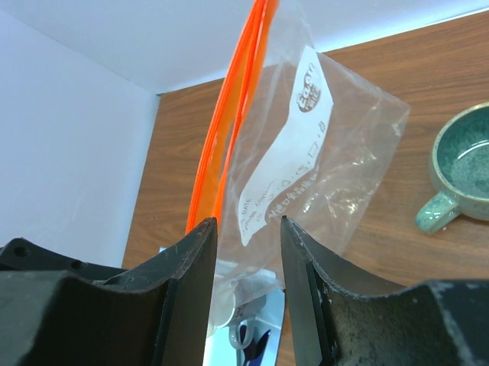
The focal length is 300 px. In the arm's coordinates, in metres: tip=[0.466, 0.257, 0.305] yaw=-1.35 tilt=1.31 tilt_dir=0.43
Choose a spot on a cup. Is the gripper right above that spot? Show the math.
Cup: pixel (459, 162)
Going straight down, the gripper lands at: (397, 268)
Gap right in the image ≈ 0.087 m
Gap up in the image ≈ 0.109 m
Image right, in the arm's axes = (cos(yaw), sin(yaw)) = (cos(-1.35), sin(-1.35)) = (0.219, -0.976)
Image up, in the arm's axes = (-sin(yaw), cos(yaw)) = (0.976, 0.219)
Move = gap right * image right + gap up * image up = 0.087 * (0.219, -0.976) + 0.109 * (0.976, 0.219) = (0.125, -0.061) m
Goal = tip + move = (0.466, 0.257) + (0.125, -0.061) = (0.591, 0.196) m
Distance to move = sqrt(0.125^2 + (-0.061)^2) = 0.139 m
Lined up (within 0.02 m)? 0.139 >= 0.02, so no
